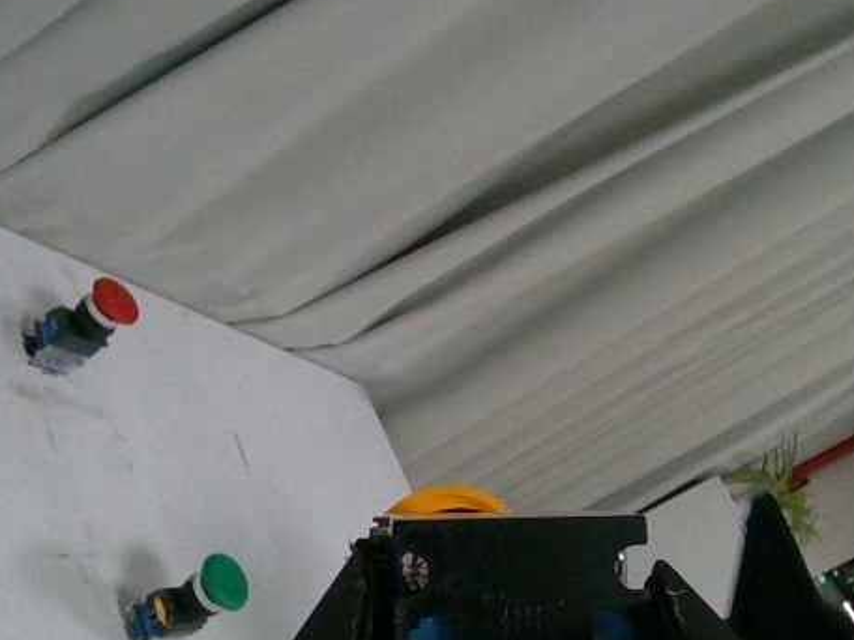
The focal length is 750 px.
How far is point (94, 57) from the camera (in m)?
0.44
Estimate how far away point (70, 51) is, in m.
0.43
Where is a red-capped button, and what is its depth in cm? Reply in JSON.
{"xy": [115, 300], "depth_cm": 51.1}
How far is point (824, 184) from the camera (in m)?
0.92
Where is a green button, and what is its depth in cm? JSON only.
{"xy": [221, 577], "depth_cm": 46.2}
